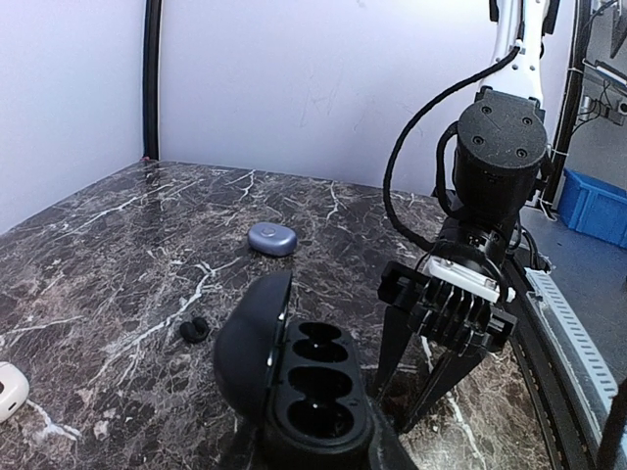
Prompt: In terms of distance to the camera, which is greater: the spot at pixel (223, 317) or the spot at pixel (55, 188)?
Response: That would be the spot at pixel (55, 188).

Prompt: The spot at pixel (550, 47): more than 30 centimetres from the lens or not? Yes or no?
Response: yes

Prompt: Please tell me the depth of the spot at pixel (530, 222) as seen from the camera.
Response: The spot at pixel (530, 222) sits about 60.0 centimetres away.

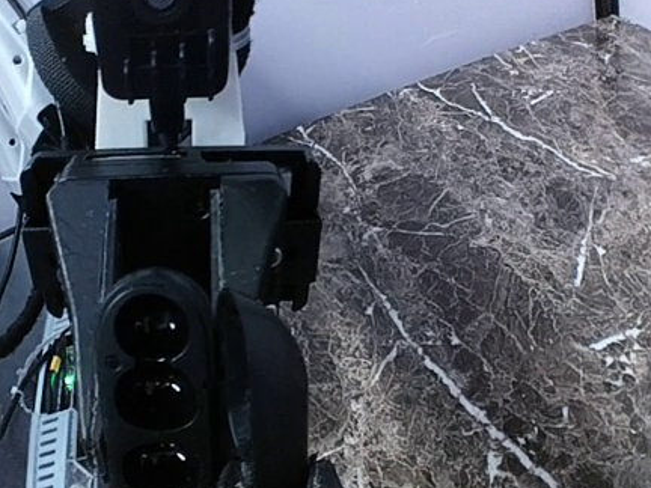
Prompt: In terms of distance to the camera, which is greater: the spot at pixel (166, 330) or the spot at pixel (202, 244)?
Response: That would be the spot at pixel (202, 244).

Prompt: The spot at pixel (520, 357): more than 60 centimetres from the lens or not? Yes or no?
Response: no

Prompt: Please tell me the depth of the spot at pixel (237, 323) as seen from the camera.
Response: The spot at pixel (237, 323) sits about 8.9 centimetres away.

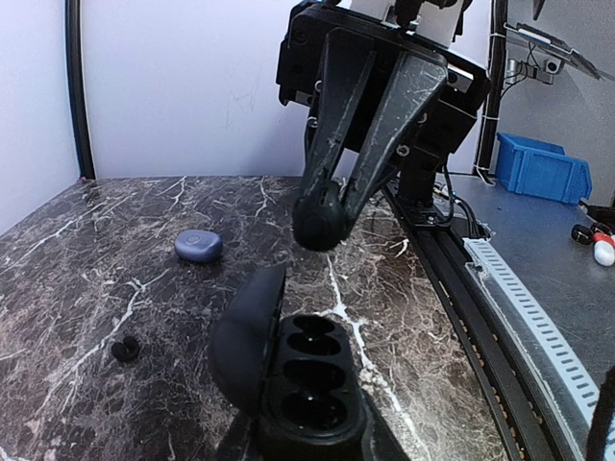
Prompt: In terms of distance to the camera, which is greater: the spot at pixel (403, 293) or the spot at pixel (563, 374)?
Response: That would be the spot at pixel (403, 293).

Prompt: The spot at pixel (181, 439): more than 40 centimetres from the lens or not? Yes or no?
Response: no

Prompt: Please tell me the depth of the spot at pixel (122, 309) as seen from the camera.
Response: The spot at pixel (122, 309) sits about 30.5 centimetres away.

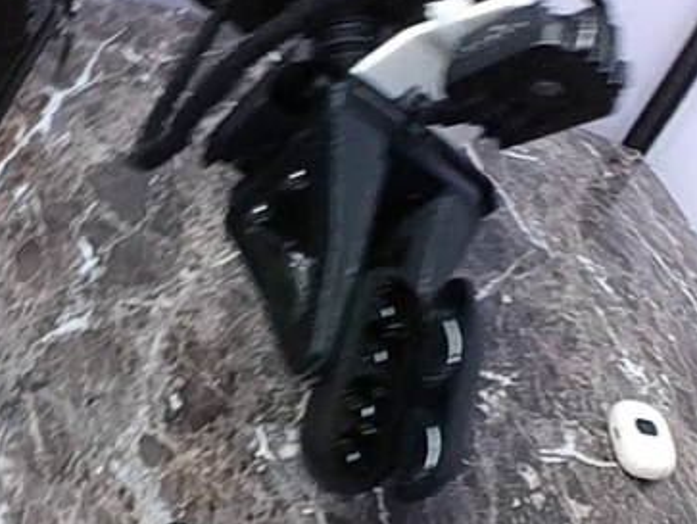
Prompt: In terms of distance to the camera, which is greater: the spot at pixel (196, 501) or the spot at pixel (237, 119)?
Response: That would be the spot at pixel (196, 501).

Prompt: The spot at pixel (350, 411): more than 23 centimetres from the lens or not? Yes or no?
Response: no

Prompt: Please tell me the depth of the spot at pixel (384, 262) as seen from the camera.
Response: The spot at pixel (384, 262) sits about 23.0 centimetres away.

